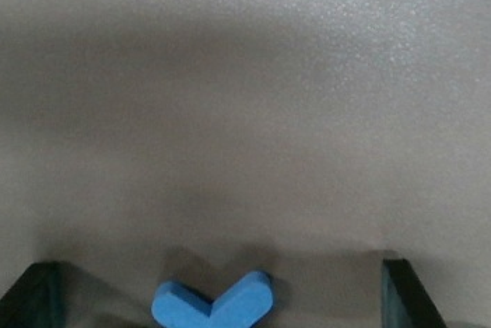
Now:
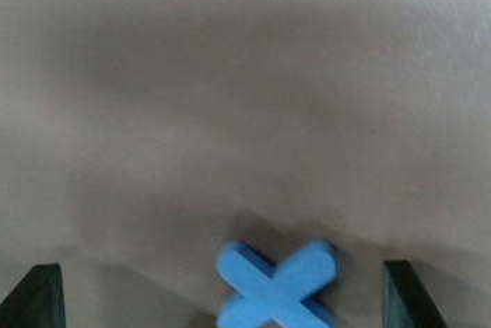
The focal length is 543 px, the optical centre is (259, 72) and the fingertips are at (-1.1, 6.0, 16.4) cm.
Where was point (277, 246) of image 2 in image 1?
[213, 282]
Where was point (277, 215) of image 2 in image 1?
[211, 249]
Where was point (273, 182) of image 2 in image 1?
[204, 217]
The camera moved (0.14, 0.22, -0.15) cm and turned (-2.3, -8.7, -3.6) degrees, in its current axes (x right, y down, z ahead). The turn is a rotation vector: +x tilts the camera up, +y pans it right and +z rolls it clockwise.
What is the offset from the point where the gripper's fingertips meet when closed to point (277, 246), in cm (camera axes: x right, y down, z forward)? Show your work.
In image 1: (213, 282)
Lens distortion: small
With the camera's turn undone = (213, 282) rotated by (2.3, 8.7, 3.6) degrees = (283, 256)
Shift in y = 256 − 246 = 10 px
Pixels from centre = 256 − 72 = 184 px
Depth = (focal length × move down − pixels from centre × move ahead) ÷ shift = (543 × 0.22 − 184 × (-0.15)) ÷ 10 = (119.46 − (-27.6)) ÷ 10 = 147.06 ÷ 10 = 14.7 cm
Right of the camera = (x − centre x) × depth ÷ focal length = (277 − 259) × 14.7 ÷ 543 = 0.5 cm
Down from the camera = (y − centre y) × depth ÷ focal length = (246 − 72) × 14.7 ÷ 543 = 4.7 cm
Offset = (right, down, depth) − fingertips = (0.5, 4.7, 14.7) − (-1.1, 6.0, 16.4) = (1.6, -1.3, -1.7) cm
Between the fingers? maybe
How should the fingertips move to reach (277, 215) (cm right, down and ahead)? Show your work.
In image 1: (211, 249)
Lens distortion: small
With the camera's turn undone = (211, 249) rotated by (2.3, 8.7, 3.6) degrees = (283, 224)
Shift in y = 224 − 215 = 9 px, too small to triangulate
Depth ≈ 14.5 cm
Right of the camera = (x − centre x) × depth ÷ focal length = (277 − 259) × 14.5 ÷ 543 = 0.5 cm
Down from the camera = (y − centre y) × depth ÷ focal length = (215 − 72) × 14.5 ÷ 543 = 3.8 cm
Offset = (right, down, depth) − fingertips = (0.5, 3.8, 14.5) − (-1.1, 6.0, 16.4) = (1.6, -2.2, -1.9) cm
Between the fingers? no
